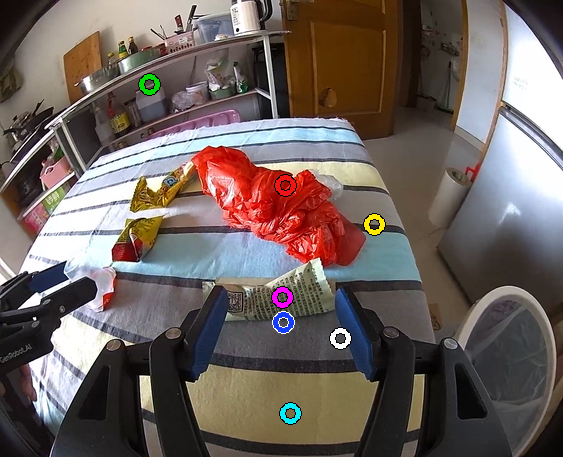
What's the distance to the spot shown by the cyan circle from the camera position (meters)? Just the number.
0.087

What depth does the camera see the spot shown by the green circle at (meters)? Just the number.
0.847

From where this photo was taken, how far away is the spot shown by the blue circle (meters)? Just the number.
0.123

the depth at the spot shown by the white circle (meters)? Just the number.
0.113

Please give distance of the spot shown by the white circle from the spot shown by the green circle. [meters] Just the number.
1.428

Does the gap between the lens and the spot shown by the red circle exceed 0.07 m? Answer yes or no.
yes

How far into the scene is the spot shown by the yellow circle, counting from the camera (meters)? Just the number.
0.165

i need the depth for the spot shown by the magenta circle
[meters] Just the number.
0.122

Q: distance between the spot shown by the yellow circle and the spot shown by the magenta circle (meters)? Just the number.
0.098

